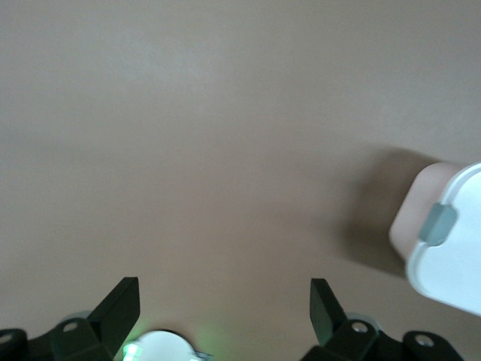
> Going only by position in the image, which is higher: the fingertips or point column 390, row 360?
The fingertips
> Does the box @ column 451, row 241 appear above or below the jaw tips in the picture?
Above
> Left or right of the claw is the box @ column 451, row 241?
Right
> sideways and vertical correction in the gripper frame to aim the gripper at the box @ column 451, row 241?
Right by 331 mm and down by 51 mm
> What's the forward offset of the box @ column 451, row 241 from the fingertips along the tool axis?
278 mm
